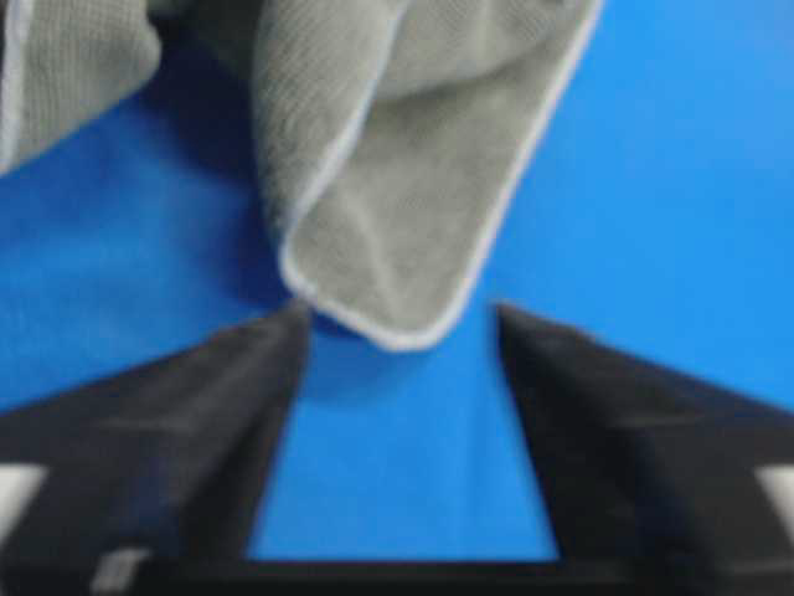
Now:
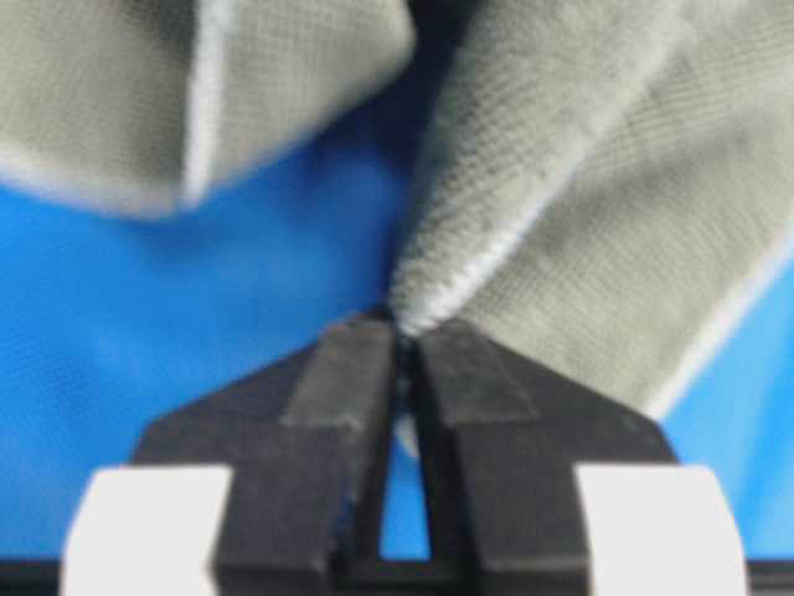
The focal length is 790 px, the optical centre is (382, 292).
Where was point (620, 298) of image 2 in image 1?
[326, 291]
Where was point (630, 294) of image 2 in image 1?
[333, 288]
